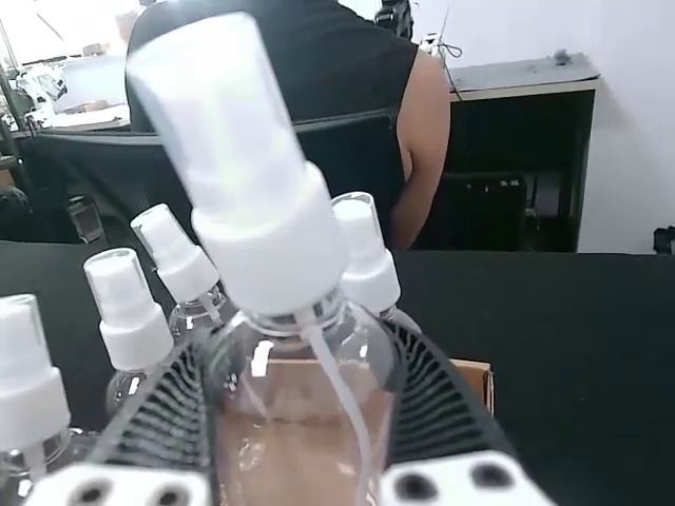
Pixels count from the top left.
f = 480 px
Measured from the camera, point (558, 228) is 1880 millimetres away.
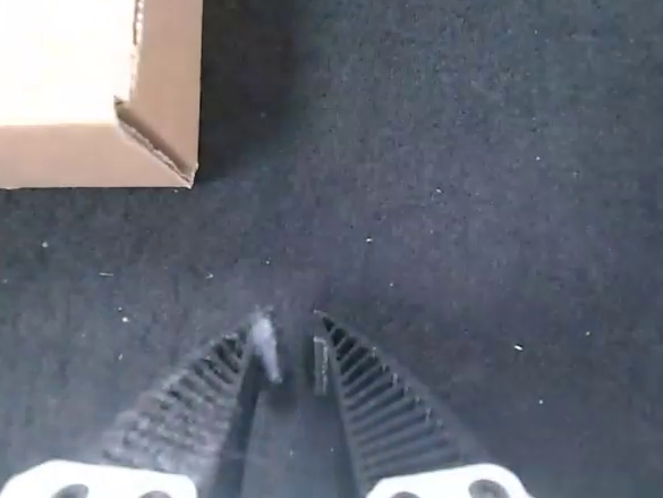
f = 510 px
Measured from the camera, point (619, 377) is 136 millimetres away.
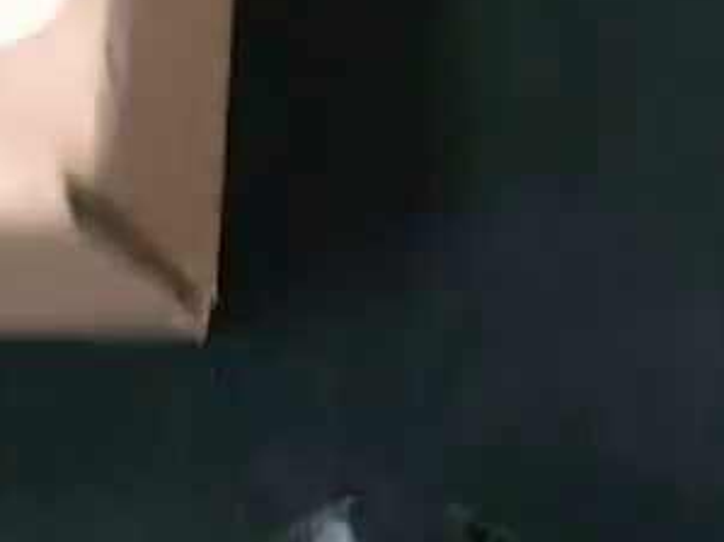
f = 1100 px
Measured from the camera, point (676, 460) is 138 millimetres away.
